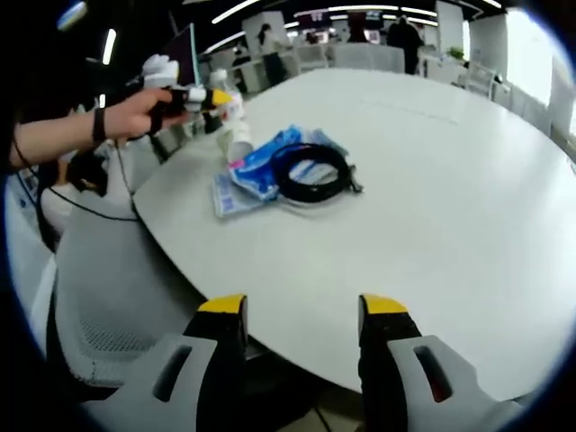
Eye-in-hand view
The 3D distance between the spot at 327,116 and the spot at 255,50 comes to 401.2 cm.
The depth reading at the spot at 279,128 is 41.2 cm.
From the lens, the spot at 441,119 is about 34.1 cm away.
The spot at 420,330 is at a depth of 12.1 cm.
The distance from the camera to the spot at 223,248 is 22.5 cm.
